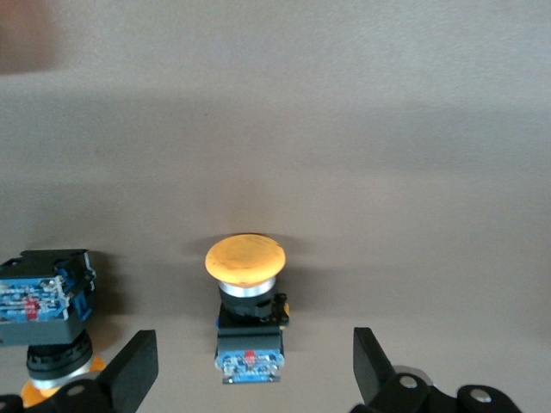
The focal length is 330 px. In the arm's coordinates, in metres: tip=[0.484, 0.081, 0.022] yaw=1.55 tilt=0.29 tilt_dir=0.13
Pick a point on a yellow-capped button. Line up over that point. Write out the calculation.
Yellow-capped button: pixel (245, 297)
Spot straight below the gripper: (257, 330)
Gap right in the picture ≈ -0.004 m
Gap up in the picture ≈ 0.021 m
Picture right, in the arm's axes = (cos(yaw), sin(yaw)) = (cos(1.55), sin(1.55)) = (0.021, 1.000)
Picture up, in the arm's axes = (-sin(yaw), cos(yaw)) = (-1.000, 0.021)
Move = gap right * picture right + gap up * picture up = -0.004 * (0.021, 1.000) + 0.021 * (-1.000, 0.021) = (-0.021, -0.004) m
New position = tip + move = (0.484, 0.081) + (-0.021, -0.004) = (0.463, 0.077) m
Length of the move = sqrt((-0.021)^2 + (-0.004)^2) = 0.021 m
Lined up before the move (within 0.02 m)? 0.021 >= 0.02, so no
